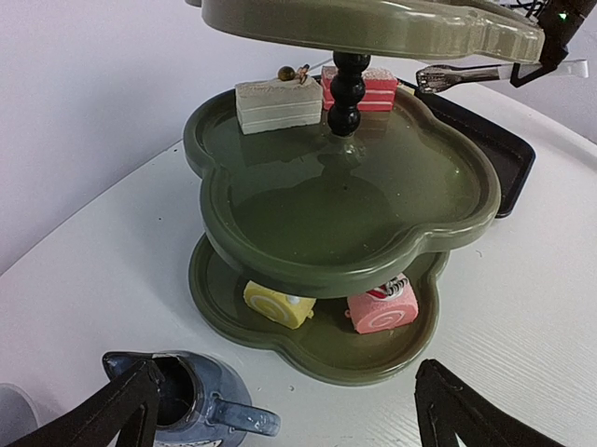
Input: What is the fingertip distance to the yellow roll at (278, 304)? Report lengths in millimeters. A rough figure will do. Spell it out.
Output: one hundred sixty-one millimetres
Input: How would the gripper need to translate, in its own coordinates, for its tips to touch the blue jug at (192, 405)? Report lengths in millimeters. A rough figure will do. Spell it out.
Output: fifty-seven millimetres to the left, eighty millimetres down, thirty-six millimetres forward
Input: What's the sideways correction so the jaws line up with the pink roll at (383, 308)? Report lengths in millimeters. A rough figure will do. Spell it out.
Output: seventy-five millimetres to the right
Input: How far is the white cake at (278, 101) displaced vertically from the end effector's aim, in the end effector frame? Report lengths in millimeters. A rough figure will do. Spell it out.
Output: sixty-eight millimetres up
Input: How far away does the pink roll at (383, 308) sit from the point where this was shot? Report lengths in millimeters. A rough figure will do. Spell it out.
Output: two hundred thirty-nine millimetres
